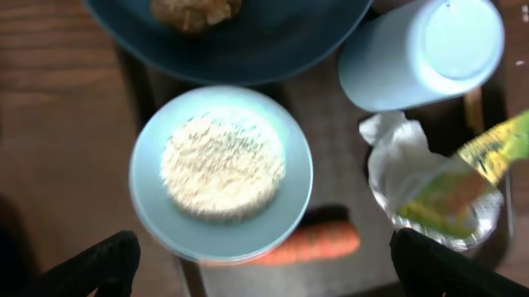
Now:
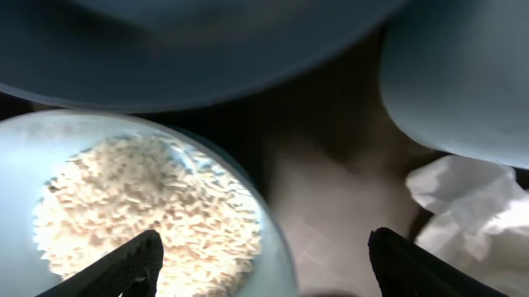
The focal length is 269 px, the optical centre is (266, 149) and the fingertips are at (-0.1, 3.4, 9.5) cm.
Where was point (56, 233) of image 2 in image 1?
[173, 166]
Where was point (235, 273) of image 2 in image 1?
[271, 189]
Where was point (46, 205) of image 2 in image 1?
[167, 151]
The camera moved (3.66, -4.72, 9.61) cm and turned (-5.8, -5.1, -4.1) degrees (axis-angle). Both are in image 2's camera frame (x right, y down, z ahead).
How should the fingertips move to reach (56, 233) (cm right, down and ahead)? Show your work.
In image 1: (173, 166)
Lens distortion: small
Without the rotation = (173, 166) rotated by (5.8, 5.1, 4.1) degrees = (199, 133)
Parallax in x = 199 - 56 = 143 px
Pixels from centre = 199 - 266 = -67 px
Depth = (focal length * move right - pixels from centre * move ahead) / parallax = (269 * 3.66 - (-67) * 9.61) / 143 = (984.54 - (-643.87)) / 143 = 1628.41 / 143 = 11.4 cm
Right of the camera = (x - centre x) * depth / focal length = (56 - 266) * 11.4 / 269 = -8.9 cm
Down from the camera = (y - centre y) * depth / focal length = (233 - 149) * 11.4 / 269 = 3.6 cm
From the fingertips = (right, down, depth) - fingertips = (-8.9, 3.6, 11.4) - (-0.1, 3.4, 9.5) = (-8.8, 0.2, 1.9) cm
Between the fingers? no
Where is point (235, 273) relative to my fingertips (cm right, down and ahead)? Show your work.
In image 1: (271, 189)
Lens distortion: small
Without the rotation = (271, 189) rotated by (5.8, 5.1, 4.1) degrees = (293, 163)
Parallax in y = 163 - 273 = -110 px
Pixels from centre = 163 - 149 = 14 px
Depth = (focal length * move down - pixels from centre * move ahead) / parallax = (269 * (-4.72) - 14 * 9.61) / (-110) = (-1269.68 - 134.54) / (-110) = -1404.22 / (-110) = 12.8 cm
Right of the camera = (x - centre x) * depth / focal length = (235 - 266) * 12.8 / 269 = -1.5 cm
Down from the camera = (y - centre y) * depth / focal length = (273 - 149) * 12.8 / 269 = 5.9 cm
From the fingertips = (right, down, depth) - fingertips = (-1.5, 5.9, 12.8) - (-0.1, 3.4, 9.5) = (-1.4, 2.5, 3.3) cm
Between the fingers? no
